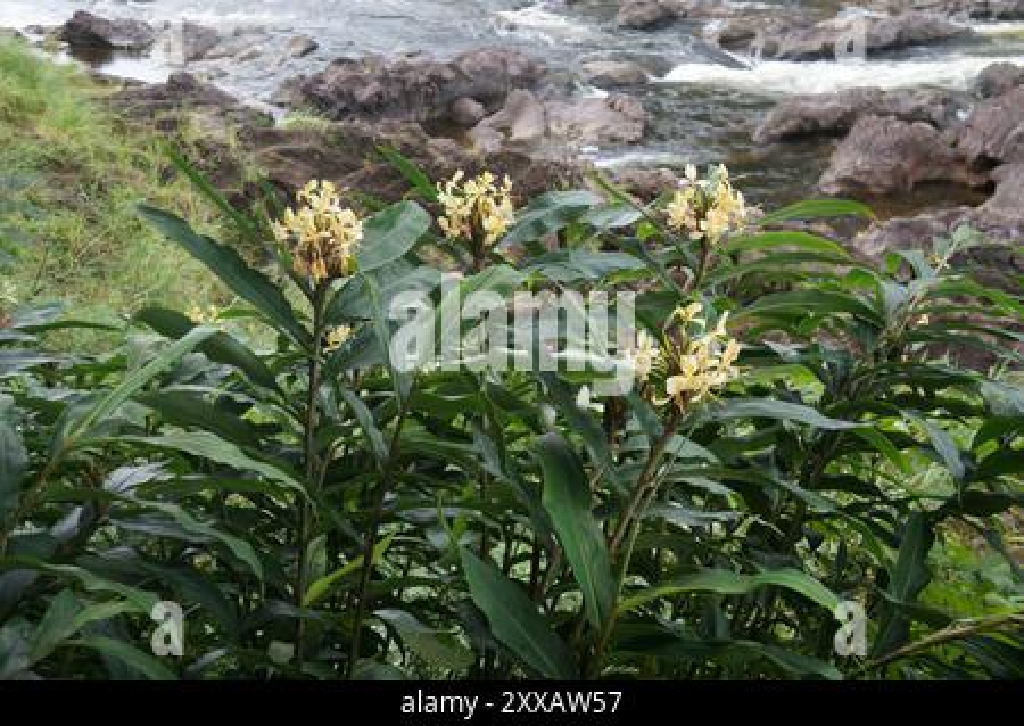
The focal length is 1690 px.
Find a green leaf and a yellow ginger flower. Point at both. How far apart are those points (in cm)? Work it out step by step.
Green leaf: pixel (736, 586), depth: about 288.0 cm
Yellow ginger flower: pixel (697, 358), depth: about 293.1 cm
Difference across the image: about 39.3 cm
Depth difference = 293.1 - 288.0 = 5.1 cm
Total distance = sqrt(difference across the image^2 + depth difference^2) = sqrt(39.3^2 + 5.1^2) = 39.6 cm
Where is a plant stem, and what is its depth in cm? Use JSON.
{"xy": [310, 463], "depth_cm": 317.7}
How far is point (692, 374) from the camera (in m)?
2.92
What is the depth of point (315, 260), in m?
3.07
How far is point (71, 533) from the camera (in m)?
3.13
